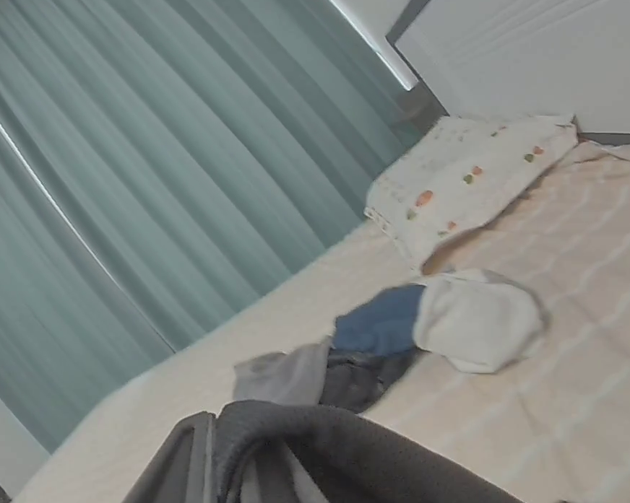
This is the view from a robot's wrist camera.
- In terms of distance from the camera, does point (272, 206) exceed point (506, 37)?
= Yes.
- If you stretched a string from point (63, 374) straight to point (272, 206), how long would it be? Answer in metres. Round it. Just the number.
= 1.8
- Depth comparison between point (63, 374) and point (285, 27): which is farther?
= point (63, 374)
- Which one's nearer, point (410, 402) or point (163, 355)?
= point (410, 402)
